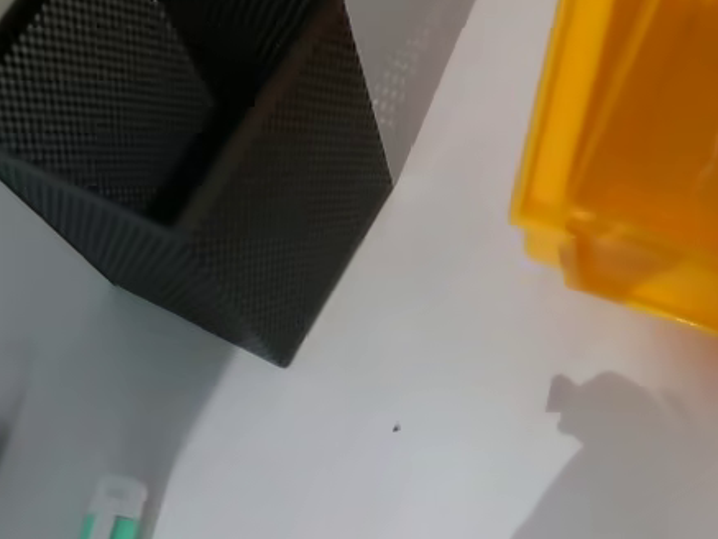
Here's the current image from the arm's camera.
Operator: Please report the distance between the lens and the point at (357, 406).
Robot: About 29.9 cm
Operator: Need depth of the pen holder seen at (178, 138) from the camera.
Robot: About 32.4 cm
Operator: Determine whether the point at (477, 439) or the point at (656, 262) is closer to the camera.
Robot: The point at (656, 262)
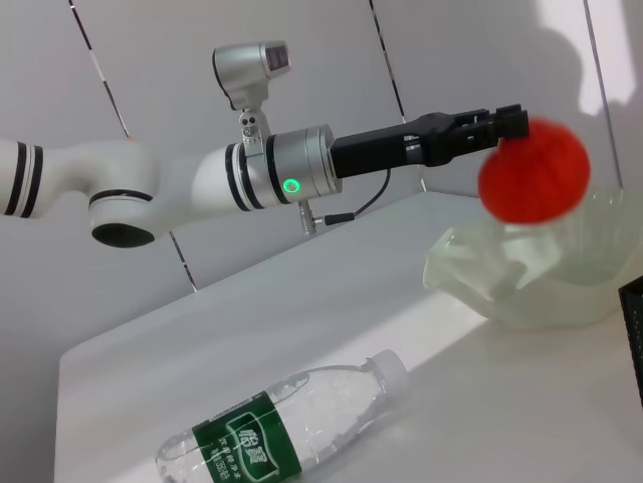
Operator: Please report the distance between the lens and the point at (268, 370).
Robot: About 57.9 cm
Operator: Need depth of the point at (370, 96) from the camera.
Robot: About 93.8 cm
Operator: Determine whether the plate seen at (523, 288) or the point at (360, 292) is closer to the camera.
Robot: The plate seen at (523, 288)
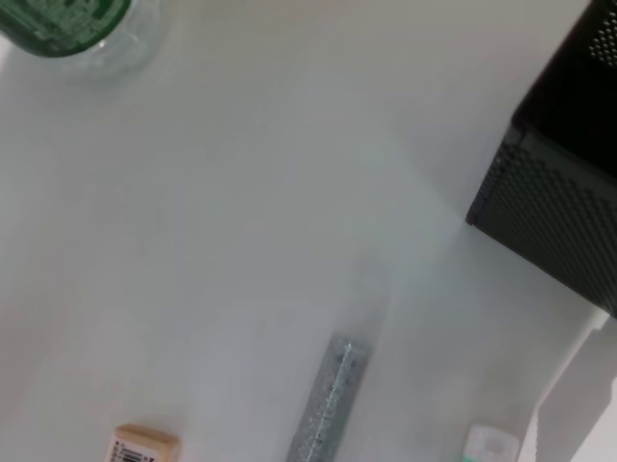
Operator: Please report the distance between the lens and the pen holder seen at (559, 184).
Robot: About 11.4 cm
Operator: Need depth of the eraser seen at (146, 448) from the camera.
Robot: About 20.3 cm
